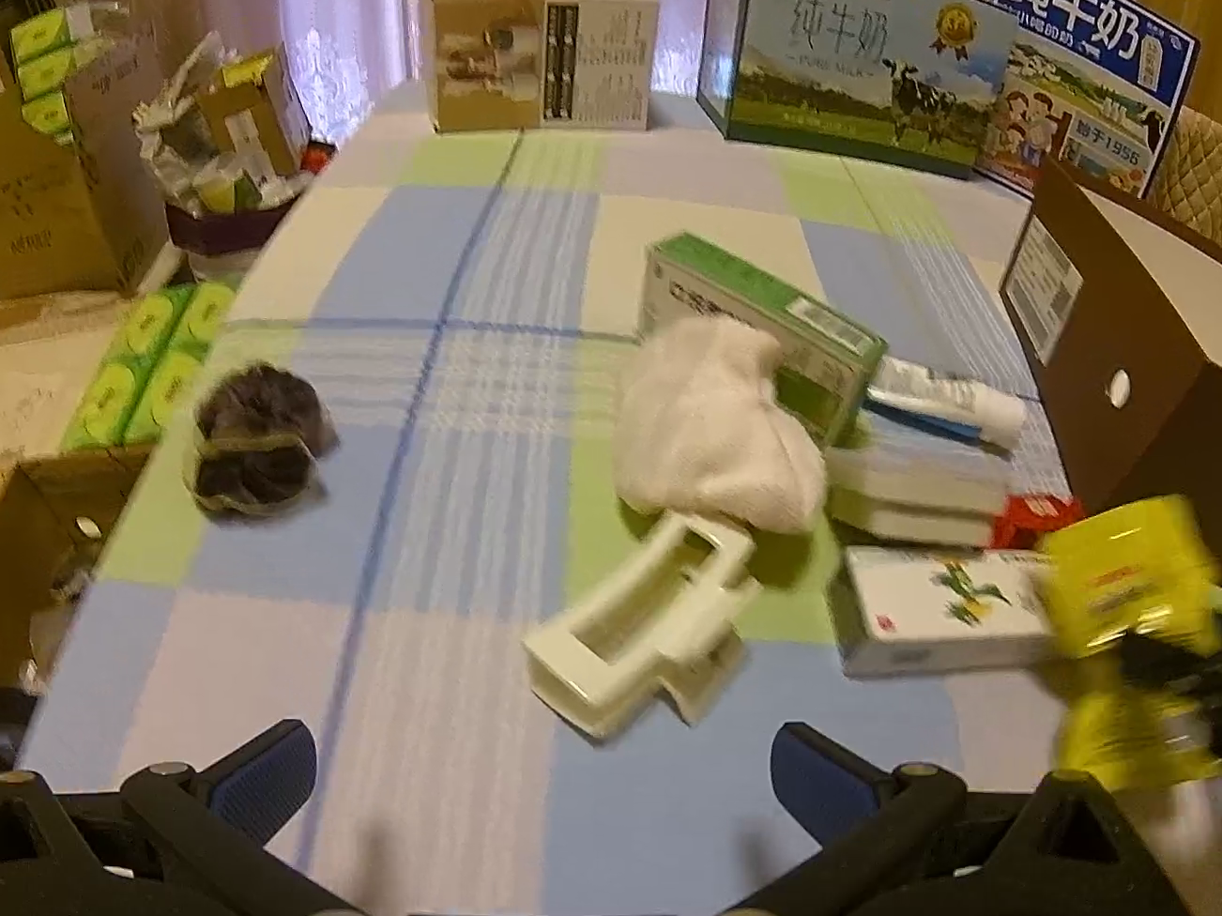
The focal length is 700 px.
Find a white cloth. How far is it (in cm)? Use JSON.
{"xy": [706, 441], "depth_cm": 23.3}
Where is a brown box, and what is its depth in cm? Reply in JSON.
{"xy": [54, 217], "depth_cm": 77.1}
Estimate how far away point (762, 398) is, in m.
0.237
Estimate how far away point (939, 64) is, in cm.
44.2
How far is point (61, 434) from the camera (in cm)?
68.8
